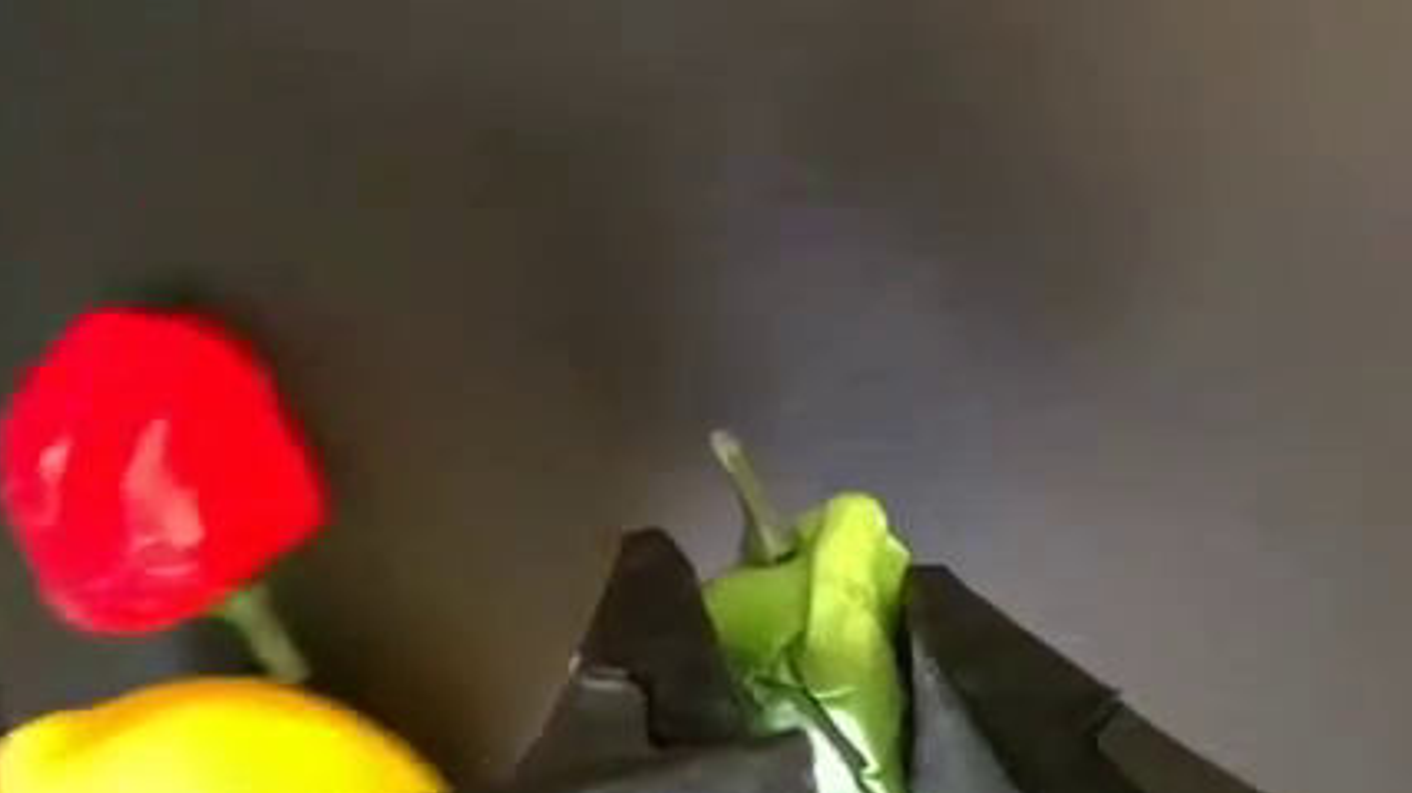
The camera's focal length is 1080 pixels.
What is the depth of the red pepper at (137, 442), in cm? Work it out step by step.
Physical size ≈ 3.6 cm
Edges: (81, 318), (214, 609)
Size in pixels = sqrt((214 - 81)^2 + (609 - 318)^2) = 320 px
Depth = focal length * physical size / size in pixels = 1080 * 3.6 / 320 = 12.2 cm
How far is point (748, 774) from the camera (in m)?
0.062
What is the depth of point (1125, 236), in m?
0.111
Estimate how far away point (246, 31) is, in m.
0.121
